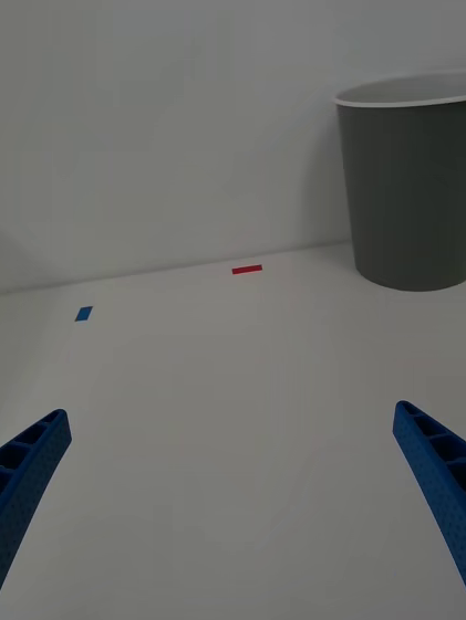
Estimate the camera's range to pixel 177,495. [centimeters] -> about 35.5 cm
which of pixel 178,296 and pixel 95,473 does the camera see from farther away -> pixel 178,296
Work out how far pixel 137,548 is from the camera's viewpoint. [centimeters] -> about 32.4 cm
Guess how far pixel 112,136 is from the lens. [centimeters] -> about 59.5 cm
